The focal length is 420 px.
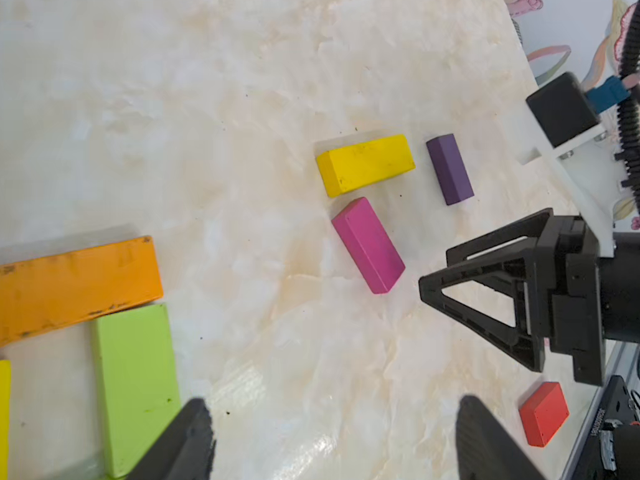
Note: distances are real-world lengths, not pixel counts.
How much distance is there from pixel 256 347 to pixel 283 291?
34mm

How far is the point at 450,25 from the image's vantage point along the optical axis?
1.517 feet

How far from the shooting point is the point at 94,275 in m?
0.19

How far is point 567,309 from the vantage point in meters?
0.21

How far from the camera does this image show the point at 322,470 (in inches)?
10.12

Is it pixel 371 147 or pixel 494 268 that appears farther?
pixel 371 147

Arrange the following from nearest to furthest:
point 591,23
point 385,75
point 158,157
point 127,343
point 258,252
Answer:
point 127,343 → point 158,157 → point 258,252 → point 385,75 → point 591,23

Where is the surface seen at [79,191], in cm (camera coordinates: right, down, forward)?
(-11.3, -2.3, 20.2)

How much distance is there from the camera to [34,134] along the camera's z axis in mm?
195

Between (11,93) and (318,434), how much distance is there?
0.23m

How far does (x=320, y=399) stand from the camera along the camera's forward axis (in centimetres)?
26.4

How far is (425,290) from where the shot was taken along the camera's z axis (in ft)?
0.87

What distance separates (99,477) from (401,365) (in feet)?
0.63

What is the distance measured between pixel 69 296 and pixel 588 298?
9.15 inches

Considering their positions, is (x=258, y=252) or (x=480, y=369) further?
(x=480, y=369)

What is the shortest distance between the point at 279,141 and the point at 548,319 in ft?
0.62

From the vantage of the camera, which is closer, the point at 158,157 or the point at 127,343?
the point at 127,343

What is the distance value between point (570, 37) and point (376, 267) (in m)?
0.57

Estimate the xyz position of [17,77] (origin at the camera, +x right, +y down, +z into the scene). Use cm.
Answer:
(-14.0, -7.2, 19.3)

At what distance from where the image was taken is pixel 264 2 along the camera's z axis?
29.4cm

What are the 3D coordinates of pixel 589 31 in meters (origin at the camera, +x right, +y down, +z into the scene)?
(0.414, -0.298, 0.589)

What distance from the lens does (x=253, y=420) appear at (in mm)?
236

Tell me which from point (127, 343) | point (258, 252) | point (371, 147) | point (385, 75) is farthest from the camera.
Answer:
point (385, 75)
